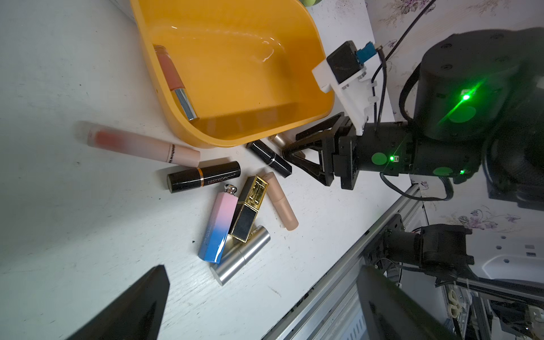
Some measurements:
Q1. Please tell me the depth of pixel 448,89 as seen from the camera. Use inches. Format: JSON
A1. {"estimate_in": 5.5}

Q2. From this vantage point, how far off is pixel 405,227? Use inches. Format: JSON
A2. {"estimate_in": 21.1}

Q3. Please tell me the depth of pixel 458,242 as seen from the camera. Use inches. Format: JSON
A3. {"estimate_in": 13.7}

Q4. Taking 3 inches as the threshold, is pixel 56,135 beyond it from the camera? Format: JSON
A4. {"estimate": true}

Q5. Depth of pixel 56,174 from the viewer? Use inches. Format: JSON
A5. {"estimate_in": 6.0}

Q6. the depth at pixel 141,130? Use inches. Format: JSON
A6. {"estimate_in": 7.6}

Q7. Please estimate how far pixel 458,242 lies from pixel 56,135. Use inches. Format: JSON
A7. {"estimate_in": 22.6}

Q8. Roughly how far is pixel 405,227 from pixel 141,130 in the actual scene? Use inches. Format: JSON
A8. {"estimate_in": 25.6}

